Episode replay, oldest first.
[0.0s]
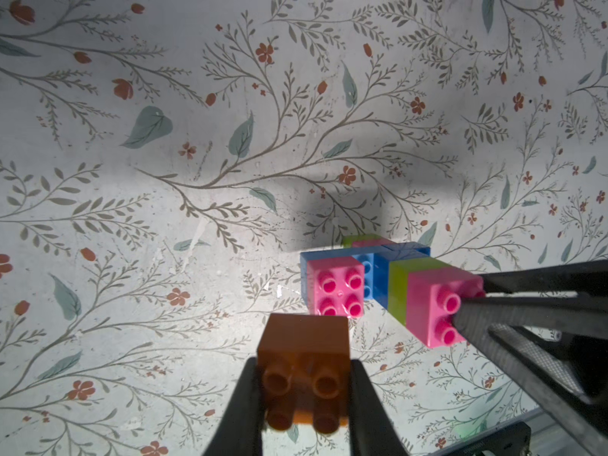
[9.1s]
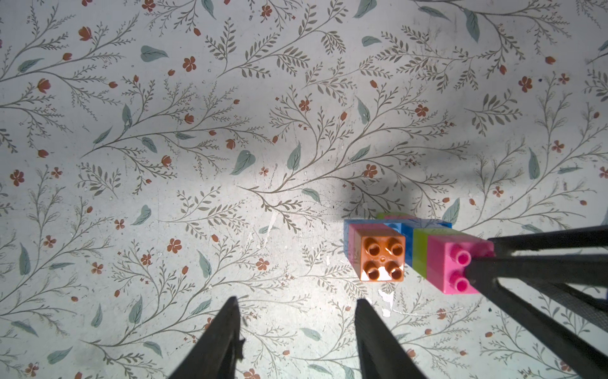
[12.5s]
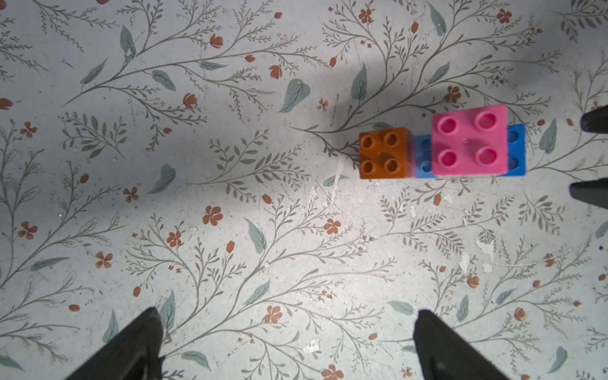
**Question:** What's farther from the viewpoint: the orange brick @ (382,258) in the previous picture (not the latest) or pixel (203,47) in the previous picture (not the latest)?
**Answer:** pixel (203,47) in the previous picture (not the latest)

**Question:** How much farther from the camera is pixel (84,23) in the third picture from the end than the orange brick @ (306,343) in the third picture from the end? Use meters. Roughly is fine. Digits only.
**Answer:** 0.07

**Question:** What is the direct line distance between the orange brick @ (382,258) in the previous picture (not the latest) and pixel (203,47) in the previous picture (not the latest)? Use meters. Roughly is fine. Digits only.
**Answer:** 0.29

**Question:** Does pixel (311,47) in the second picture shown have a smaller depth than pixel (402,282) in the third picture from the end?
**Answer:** no

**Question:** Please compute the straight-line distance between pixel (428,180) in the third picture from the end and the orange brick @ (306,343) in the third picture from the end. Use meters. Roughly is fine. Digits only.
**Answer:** 0.21

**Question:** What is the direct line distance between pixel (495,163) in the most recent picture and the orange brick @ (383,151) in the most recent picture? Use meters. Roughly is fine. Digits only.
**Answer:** 0.06

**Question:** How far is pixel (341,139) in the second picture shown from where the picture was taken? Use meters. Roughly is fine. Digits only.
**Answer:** 0.25

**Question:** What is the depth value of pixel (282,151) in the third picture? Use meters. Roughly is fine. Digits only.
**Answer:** 0.21

